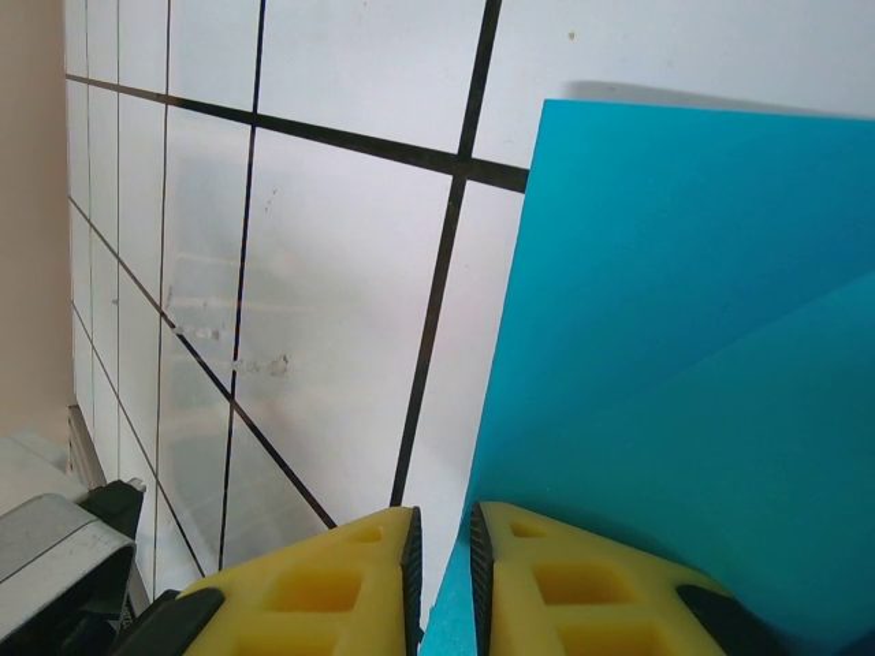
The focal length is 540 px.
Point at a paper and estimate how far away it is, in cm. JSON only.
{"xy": [684, 342], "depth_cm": 6.4}
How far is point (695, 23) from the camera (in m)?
0.067
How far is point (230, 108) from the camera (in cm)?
18.3
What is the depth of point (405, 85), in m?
0.111
